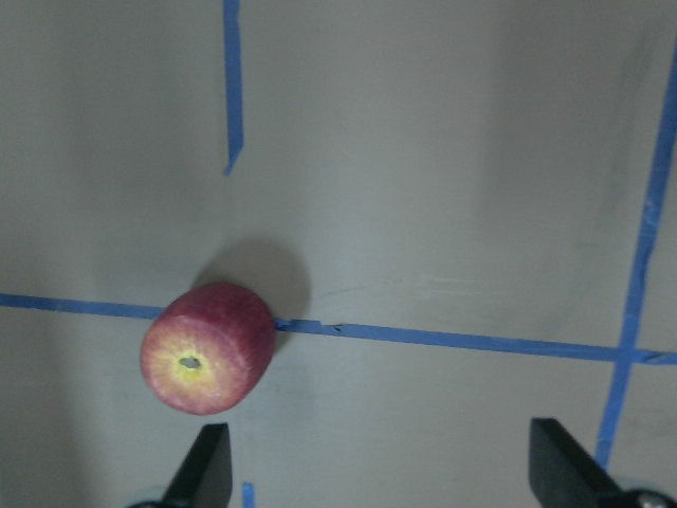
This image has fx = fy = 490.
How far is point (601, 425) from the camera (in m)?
0.314
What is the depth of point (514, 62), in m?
0.261
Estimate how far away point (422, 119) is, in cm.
27.6
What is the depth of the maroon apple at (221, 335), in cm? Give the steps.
Actual size: about 8.2 cm
Opposite edges: (159, 398), (259, 298)
Size in pixels = sqrt((259 - 159)^2 + (398 - 298)^2) = 141 px
Depth = focal length * actual size / size in pixels = 490 * 8.2 / 141 = 28.5 cm
